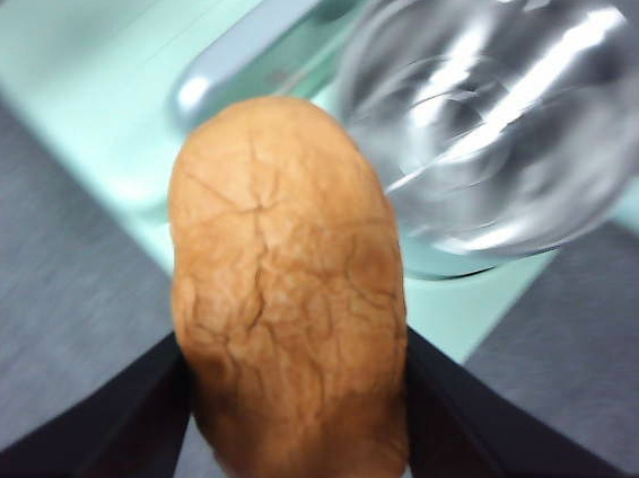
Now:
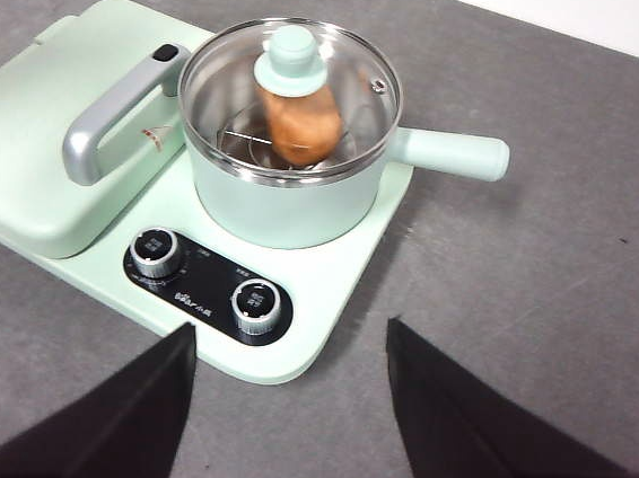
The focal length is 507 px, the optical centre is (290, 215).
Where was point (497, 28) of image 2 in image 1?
out of view
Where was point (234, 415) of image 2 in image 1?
hidden
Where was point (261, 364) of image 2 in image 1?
hidden
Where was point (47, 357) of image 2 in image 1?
[117, 312]
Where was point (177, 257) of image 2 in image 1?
hidden
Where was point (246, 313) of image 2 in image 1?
hidden
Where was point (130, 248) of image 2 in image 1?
hidden
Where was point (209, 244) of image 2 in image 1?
hidden
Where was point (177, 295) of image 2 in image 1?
hidden
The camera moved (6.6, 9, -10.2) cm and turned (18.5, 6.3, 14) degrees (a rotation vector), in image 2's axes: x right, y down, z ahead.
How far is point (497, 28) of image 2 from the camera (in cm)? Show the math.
Same point in image 1: out of view, so can't triangulate
Depth ≈ 64.9 cm
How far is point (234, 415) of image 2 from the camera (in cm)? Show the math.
Same point in image 1: hidden, so can't triangulate
Depth ≈ 37.1 cm
